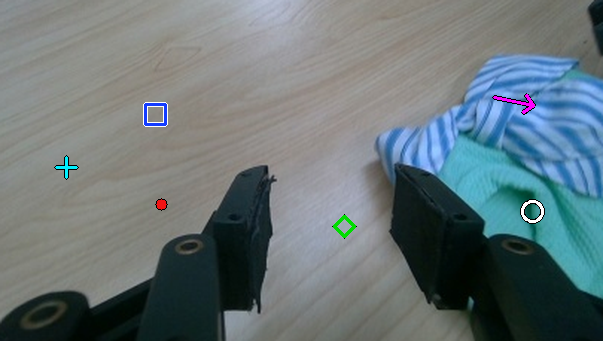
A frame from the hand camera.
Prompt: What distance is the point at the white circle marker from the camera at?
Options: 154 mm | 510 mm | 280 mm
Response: 154 mm

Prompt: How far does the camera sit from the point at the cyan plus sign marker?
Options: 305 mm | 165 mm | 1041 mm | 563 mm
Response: 165 mm

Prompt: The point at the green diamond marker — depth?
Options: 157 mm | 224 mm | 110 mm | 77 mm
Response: 157 mm

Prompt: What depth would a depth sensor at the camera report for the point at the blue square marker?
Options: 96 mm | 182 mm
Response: 182 mm

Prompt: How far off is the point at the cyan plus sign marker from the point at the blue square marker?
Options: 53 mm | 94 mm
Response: 53 mm

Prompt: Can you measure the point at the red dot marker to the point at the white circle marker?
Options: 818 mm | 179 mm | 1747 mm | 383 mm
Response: 179 mm

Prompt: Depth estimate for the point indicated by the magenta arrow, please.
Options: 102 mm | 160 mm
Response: 160 mm

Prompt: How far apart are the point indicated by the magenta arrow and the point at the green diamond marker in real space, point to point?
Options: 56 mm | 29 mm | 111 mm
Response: 111 mm

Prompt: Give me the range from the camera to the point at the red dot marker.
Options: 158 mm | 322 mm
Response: 158 mm

